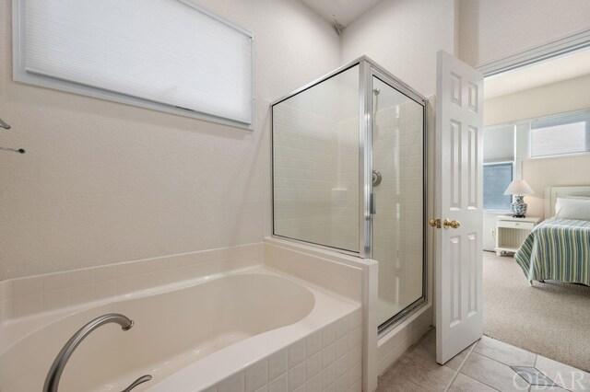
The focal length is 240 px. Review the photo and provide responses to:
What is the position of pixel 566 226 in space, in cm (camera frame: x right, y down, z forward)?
(302, 34, 269)

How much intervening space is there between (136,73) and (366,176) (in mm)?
1478

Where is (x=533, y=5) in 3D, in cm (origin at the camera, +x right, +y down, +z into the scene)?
(159, -127, 162)

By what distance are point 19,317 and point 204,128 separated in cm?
135

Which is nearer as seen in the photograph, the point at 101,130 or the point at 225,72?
the point at 101,130

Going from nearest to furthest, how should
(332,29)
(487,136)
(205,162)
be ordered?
(205,162)
(332,29)
(487,136)

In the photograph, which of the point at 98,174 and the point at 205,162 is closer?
the point at 98,174

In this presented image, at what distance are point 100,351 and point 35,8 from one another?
5.59 feet

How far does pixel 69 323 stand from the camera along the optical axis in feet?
3.84

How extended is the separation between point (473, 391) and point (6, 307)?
2333 mm

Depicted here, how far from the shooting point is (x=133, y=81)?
141cm

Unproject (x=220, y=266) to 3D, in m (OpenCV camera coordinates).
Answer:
(-0.54, 0.51, 1.77)

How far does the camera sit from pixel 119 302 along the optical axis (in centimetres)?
131

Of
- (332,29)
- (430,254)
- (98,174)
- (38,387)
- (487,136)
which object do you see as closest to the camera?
(38,387)

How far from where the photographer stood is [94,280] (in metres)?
1.31

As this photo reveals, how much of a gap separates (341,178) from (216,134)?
107 cm

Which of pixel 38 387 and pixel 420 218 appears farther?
pixel 420 218

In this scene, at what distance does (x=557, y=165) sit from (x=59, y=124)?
20.0 feet

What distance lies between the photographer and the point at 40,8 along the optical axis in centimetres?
118

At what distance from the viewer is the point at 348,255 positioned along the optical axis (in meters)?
1.45

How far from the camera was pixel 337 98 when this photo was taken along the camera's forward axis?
201cm

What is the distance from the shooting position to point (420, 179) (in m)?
2.04

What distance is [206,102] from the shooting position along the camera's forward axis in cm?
168
